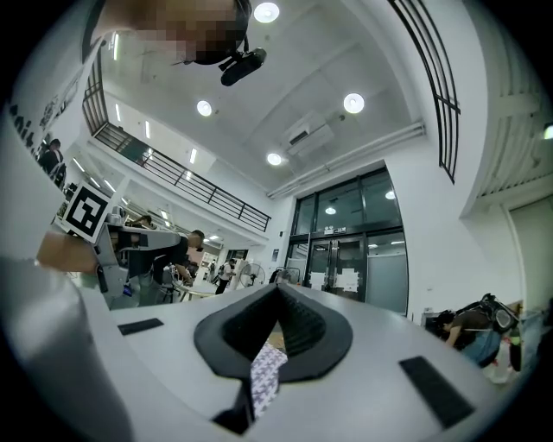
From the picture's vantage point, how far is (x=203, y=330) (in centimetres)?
4.8

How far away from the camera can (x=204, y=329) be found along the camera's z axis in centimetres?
4.9

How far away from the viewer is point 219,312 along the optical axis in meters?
0.061

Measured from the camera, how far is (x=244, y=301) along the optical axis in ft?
0.242

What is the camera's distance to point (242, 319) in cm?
6.5

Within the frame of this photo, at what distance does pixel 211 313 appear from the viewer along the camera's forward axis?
0.059 m

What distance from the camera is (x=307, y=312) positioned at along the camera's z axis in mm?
72

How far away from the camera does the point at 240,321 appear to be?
6.4 cm
